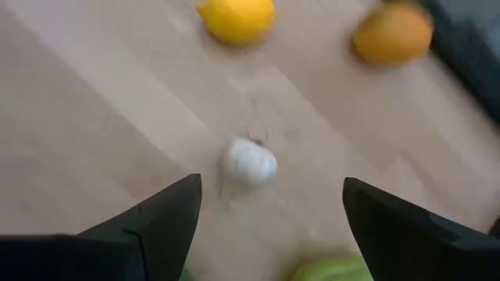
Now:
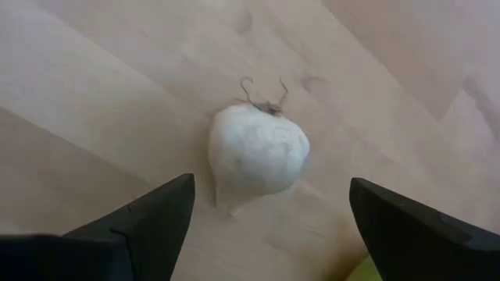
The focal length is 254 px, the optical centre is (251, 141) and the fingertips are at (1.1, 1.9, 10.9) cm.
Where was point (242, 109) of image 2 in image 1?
[242, 140]
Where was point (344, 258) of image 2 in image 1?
[302, 259]
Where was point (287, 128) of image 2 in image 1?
[264, 152]
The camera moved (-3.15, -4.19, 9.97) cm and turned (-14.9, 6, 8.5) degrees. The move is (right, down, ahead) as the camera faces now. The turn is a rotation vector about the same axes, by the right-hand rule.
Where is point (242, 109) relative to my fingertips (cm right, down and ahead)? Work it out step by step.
Match in image 1: (242, 140)
Lens distortion: small
Corrected for the turn = (242, 140) rotated by (14.9, -6, -8.5) degrees = (209, 76)
Shift in x = 209 - 242 = -33 px
Pixels from centre = 209 - 251 = -42 px
Depth = (focal length * move right - pixels from centre * move ahead) / shift = (254 * (-3.15) - (-42) * 9.97) / (-33) = (-800.1 - (-418.74)) / (-33) = -381.36 / (-33) = 11.6 cm
Right of the camera = (x - centre x) * depth / focal length = (242 - 251) * 11.6 / 254 = -0.4 cm
Down from the camera = (y - centre y) * depth / focal length = (109 - 141) * 11.6 / 254 = -1.5 cm
Offset = (right, down, depth) - fingertips = (-0.4, -1.5, 11.6) - (1.1, 1.9, 10.9) = (-1.5, -3.4, 0.7) cm
Between the fingers? no
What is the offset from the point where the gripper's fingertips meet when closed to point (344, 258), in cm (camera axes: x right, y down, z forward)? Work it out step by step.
Match in image 1: (302, 259)
Lens distortion: small
Corrected for the turn = (302, 259) rotated by (14.9, -6, -8.5) degrees = (283, 179)
Shift in y = 179 - 258 = -79 px
Pixels from centre = 179 - 141 = 38 px
Depth = (focal length * move down - pixels from centre * move ahead) / shift = (254 * (-4.19) - 38 * 9.97) / (-79) = (-1064.26 - 378.86) / (-79) = -1443.12 / (-79) = 18.3 cm
Right of the camera = (x - centre x) * depth / focal length = (344 - 251) * 18.3 / 254 = 6.7 cm
Down from the camera = (y - centre y) * depth / focal length = (258 - 141) * 18.3 / 254 = 8.4 cm
Offset = (right, down, depth) - fingertips = (6.7, 8.4, 18.3) - (1.1, 1.9, 10.9) = (5.6, 6.5, 7.4) cm
Between the fingers? no
